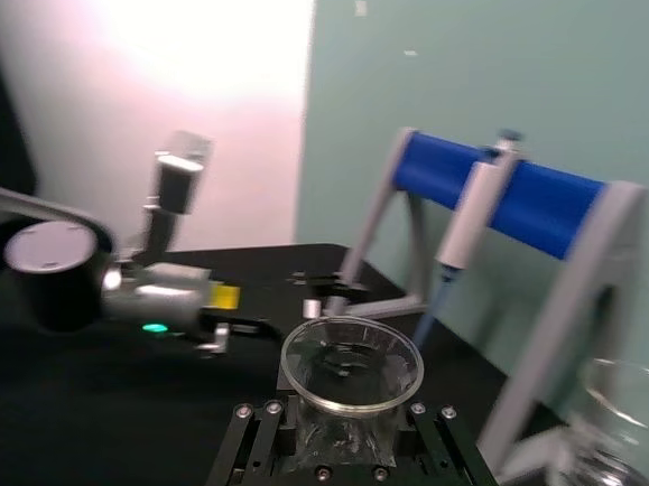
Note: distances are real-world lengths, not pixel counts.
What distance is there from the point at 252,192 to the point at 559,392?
804 millimetres

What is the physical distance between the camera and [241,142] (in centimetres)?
103.7

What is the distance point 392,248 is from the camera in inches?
30.29

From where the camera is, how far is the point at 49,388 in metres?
0.435

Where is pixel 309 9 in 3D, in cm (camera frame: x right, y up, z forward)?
(-3.3, 52.8, 98.1)

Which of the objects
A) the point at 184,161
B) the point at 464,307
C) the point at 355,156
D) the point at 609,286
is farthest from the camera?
the point at 355,156

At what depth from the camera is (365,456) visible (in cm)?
14.8

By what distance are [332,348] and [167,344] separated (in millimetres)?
399

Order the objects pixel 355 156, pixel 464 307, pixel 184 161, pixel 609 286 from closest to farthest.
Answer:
1. pixel 184 161
2. pixel 609 286
3. pixel 464 307
4. pixel 355 156

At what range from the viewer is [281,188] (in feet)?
3.689

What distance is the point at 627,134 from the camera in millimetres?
408

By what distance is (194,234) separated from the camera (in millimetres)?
1081

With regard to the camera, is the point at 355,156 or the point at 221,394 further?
the point at 355,156

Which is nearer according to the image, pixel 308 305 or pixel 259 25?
pixel 308 305

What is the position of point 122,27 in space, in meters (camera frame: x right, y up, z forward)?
(-0.400, 0.428, 0.856)

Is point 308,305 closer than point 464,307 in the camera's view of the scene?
Yes

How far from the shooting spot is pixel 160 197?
11.05 inches

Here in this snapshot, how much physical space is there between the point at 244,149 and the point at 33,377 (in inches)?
27.93

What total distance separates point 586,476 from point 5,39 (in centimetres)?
106.8

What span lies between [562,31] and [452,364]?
400 mm

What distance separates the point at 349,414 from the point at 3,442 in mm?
376

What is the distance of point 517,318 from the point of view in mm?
538

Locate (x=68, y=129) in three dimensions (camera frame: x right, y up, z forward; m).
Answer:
(-0.523, 0.233, 0.889)
